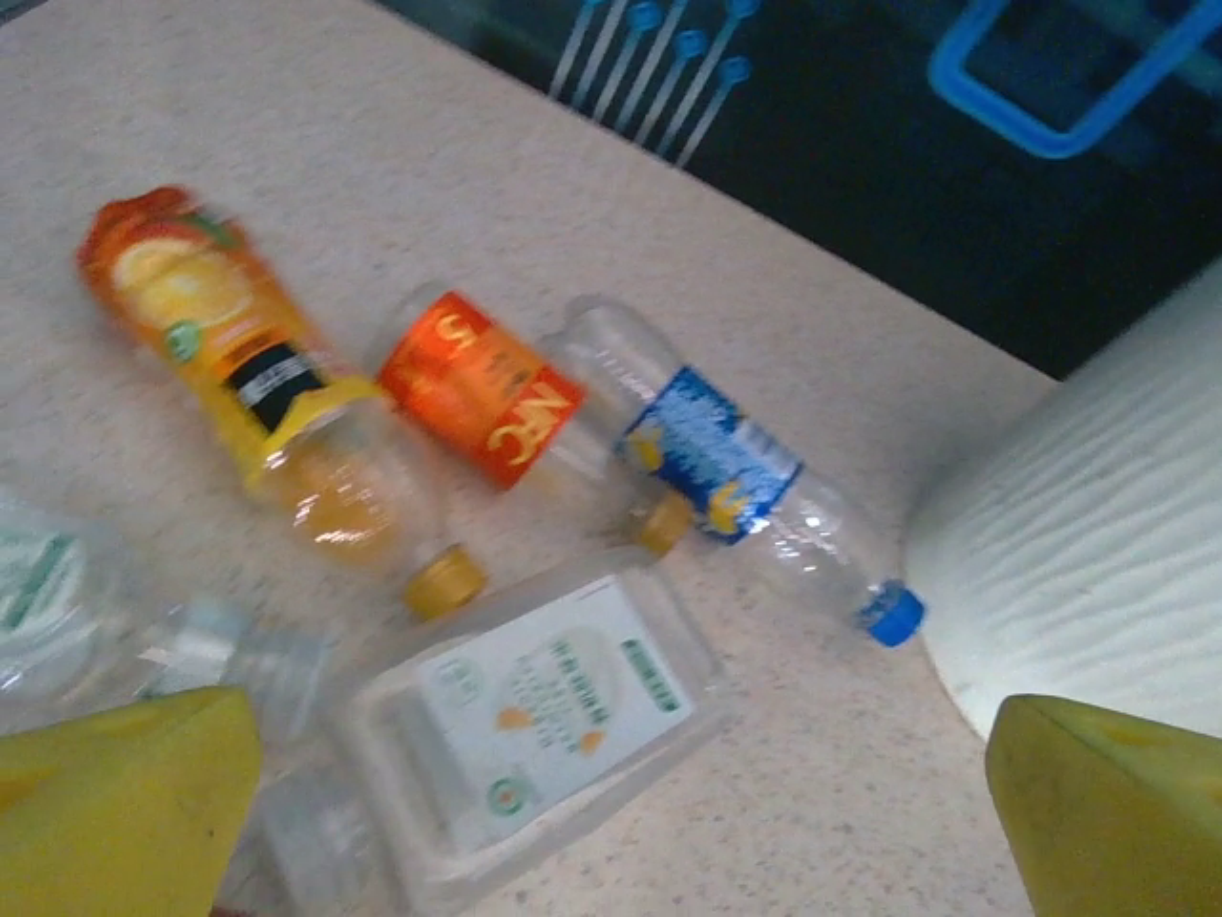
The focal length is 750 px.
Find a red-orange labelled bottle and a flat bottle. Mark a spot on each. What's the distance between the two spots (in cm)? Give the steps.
Red-orange labelled bottle: at (487, 384), depth ≈ 31.2 cm
Flat bottle: at (545, 719), depth ≈ 25.1 cm
Difference across the image ≈ 12.2 cm
Depth difference = 31.2 - 25.1 = 6.1 cm
Total distance = √(difference across the image² + depth difference²) = √(12.2² + 6.1²) = 13.6 cm
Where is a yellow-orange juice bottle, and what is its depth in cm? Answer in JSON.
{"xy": [218, 356], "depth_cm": 27.2}
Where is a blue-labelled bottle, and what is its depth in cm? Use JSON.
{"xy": [736, 469], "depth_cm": 35.2}
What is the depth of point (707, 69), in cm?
52.8
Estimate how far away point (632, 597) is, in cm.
29.0
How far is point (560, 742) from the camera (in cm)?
24.8
